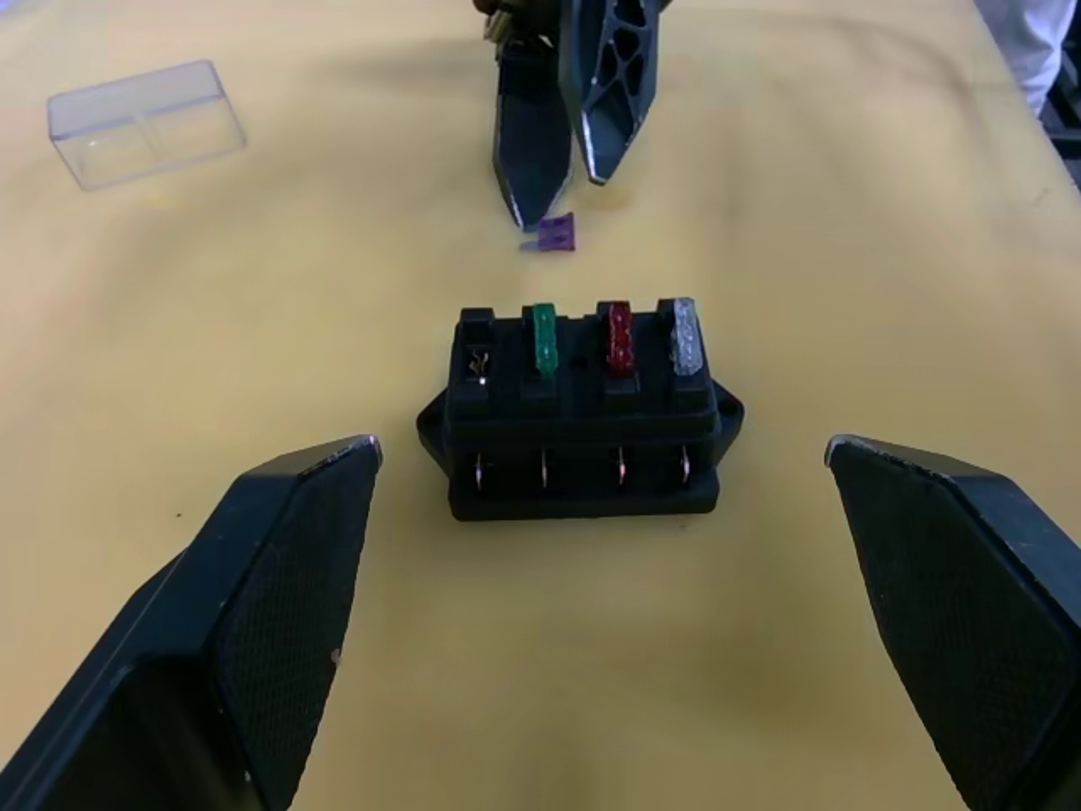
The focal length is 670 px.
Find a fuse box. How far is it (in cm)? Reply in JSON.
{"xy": [583, 413], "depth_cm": 14.4}
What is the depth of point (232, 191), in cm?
24.7
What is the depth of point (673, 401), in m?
0.144
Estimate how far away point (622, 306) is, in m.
0.152
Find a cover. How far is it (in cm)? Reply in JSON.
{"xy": [142, 125], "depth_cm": 25.1}
